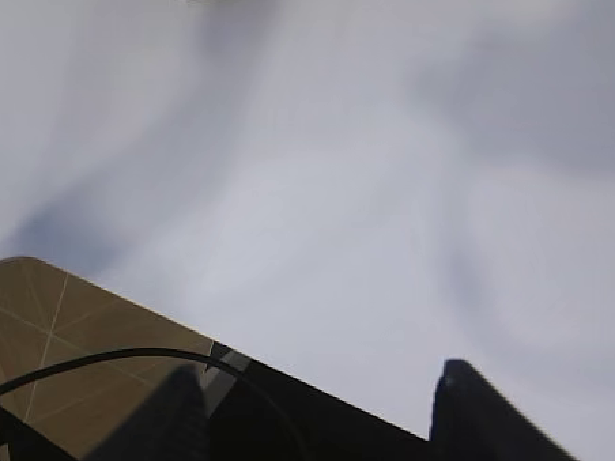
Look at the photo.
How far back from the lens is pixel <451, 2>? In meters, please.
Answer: From the lens, pixel <451, 2> is about 0.356 m away.
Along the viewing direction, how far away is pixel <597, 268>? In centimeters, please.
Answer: From the lens, pixel <597, 268> is about 33.2 cm away.
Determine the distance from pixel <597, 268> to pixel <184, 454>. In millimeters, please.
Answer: A straight line from pixel <597, 268> to pixel <184, 454> would be 285 mm long.
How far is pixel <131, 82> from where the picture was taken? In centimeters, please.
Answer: The camera is separated from pixel <131, 82> by 42.9 cm.
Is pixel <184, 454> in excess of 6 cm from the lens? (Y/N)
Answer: Y
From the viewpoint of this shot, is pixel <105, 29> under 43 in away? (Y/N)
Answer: Y
